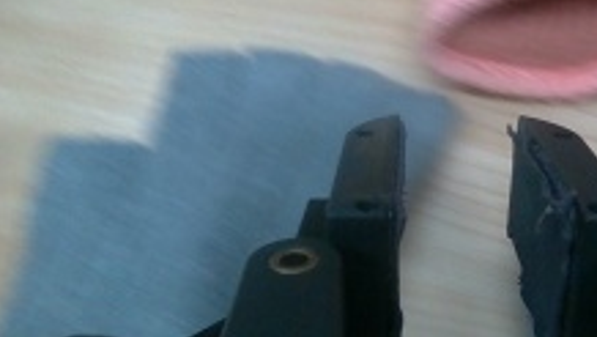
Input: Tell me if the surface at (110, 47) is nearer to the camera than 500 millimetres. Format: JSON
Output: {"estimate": true}
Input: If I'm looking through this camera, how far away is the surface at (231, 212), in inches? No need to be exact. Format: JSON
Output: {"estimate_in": 6}
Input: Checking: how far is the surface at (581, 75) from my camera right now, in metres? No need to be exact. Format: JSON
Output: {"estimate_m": 0.16}
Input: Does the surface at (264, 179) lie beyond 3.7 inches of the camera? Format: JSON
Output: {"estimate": true}
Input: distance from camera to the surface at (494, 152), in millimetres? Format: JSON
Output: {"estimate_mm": 168}
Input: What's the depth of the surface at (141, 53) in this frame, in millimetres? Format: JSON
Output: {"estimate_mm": 217}
